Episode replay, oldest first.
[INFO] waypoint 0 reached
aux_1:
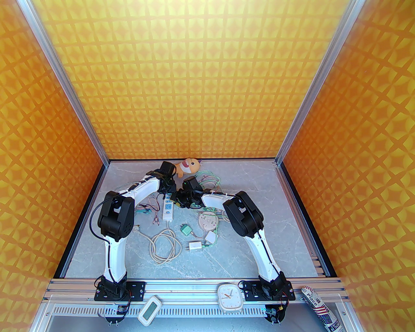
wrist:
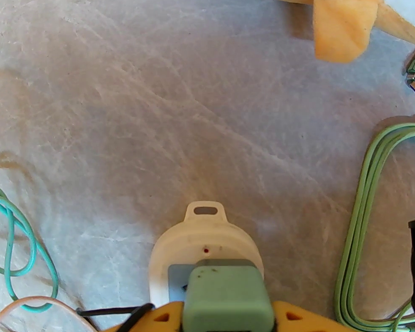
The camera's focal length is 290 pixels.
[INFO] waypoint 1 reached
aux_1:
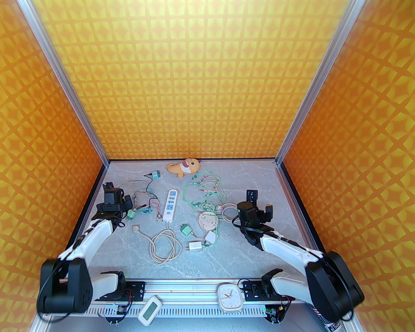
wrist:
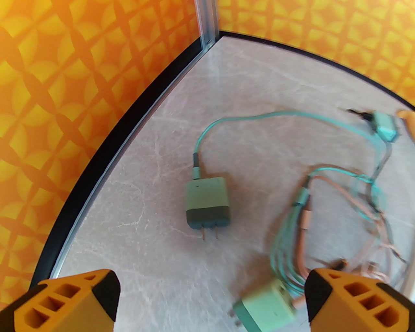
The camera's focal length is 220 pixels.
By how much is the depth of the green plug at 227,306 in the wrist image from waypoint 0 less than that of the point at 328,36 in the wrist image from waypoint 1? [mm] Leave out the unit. 230
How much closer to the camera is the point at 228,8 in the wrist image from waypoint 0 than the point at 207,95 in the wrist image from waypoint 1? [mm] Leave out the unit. 160
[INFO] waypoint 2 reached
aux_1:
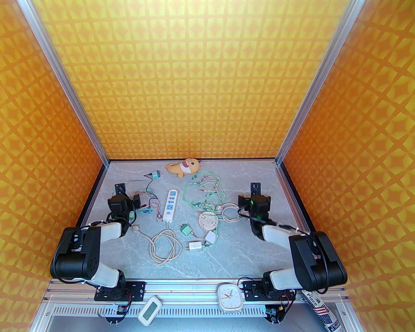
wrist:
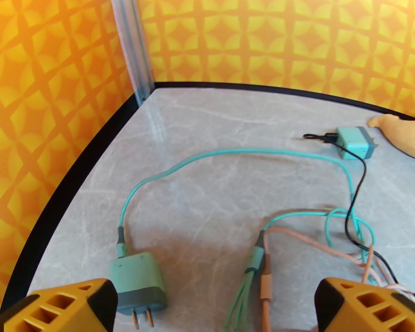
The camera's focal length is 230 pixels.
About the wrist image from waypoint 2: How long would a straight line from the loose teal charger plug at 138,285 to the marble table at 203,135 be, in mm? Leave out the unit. 207
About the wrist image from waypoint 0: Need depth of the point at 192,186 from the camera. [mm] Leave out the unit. 146
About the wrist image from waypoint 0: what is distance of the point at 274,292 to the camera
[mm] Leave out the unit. 146
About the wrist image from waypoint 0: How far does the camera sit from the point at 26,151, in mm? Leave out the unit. 143
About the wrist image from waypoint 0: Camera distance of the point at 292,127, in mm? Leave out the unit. 150
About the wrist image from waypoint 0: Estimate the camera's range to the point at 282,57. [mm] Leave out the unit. 151
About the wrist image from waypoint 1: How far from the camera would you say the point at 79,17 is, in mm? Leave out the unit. 167
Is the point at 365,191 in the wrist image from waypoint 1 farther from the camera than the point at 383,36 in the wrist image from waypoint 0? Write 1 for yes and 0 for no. 1
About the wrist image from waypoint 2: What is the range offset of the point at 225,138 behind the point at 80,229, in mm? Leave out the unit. 76
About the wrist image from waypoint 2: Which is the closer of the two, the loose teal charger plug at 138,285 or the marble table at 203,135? loose teal charger plug
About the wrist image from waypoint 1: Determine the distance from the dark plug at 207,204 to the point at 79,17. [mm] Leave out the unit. 267
